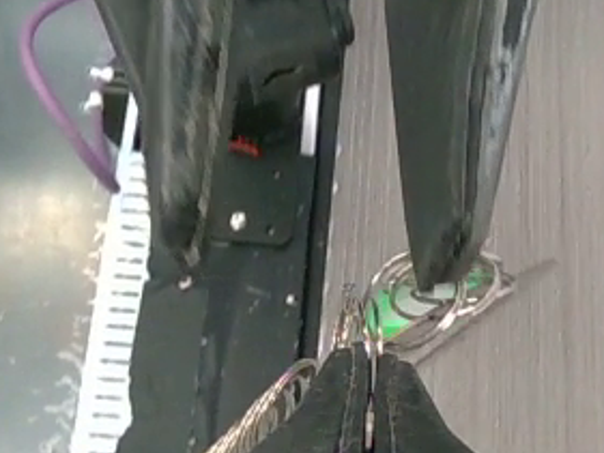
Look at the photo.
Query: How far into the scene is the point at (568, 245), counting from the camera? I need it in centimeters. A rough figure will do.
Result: 56
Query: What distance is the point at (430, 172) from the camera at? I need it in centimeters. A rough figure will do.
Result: 13
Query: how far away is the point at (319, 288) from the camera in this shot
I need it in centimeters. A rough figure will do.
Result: 55
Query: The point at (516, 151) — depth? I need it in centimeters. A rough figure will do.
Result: 59
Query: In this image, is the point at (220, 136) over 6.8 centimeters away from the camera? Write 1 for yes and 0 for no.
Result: 1
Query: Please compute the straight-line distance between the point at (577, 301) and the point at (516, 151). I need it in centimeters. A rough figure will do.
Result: 11
